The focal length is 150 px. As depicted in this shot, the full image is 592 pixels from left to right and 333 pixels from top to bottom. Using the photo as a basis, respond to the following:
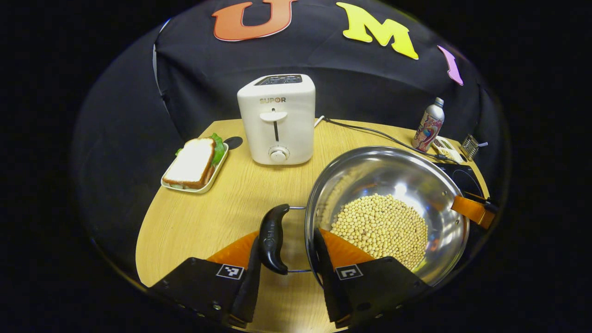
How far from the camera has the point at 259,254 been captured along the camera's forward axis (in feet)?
0.33

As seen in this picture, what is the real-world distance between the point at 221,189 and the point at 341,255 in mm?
218

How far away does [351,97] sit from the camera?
1.452ft

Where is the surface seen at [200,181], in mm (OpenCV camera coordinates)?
(-154, 21, 207)

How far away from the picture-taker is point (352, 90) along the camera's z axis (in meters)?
0.42

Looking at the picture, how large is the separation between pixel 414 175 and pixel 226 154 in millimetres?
353

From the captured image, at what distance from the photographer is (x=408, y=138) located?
364 mm

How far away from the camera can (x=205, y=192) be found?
0.22m

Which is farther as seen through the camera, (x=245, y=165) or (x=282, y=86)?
(x=245, y=165)

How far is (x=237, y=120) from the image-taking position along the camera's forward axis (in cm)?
43.5

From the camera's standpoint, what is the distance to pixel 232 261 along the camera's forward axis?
8.0 centimetres

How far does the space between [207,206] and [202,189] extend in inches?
1.34

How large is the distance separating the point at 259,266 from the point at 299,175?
188mm

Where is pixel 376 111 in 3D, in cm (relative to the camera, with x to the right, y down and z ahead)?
(30.6, -24.9, 46.1)

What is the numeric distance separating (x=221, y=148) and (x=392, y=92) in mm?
598

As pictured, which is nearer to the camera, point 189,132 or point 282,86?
point 282,86

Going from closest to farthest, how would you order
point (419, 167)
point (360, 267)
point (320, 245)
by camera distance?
1. point (360, 267)
2. point (320, 245)
3. point (419, 167)

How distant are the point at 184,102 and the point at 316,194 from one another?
1.999ft

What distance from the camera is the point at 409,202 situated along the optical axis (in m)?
0.19

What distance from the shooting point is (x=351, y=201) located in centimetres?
20.1

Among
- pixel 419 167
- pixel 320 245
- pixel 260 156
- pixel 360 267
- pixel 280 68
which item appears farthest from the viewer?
pixel 280 68

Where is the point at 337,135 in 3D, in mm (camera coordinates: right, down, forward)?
(108, -98, 360)

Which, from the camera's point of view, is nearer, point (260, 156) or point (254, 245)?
point (254, 245)
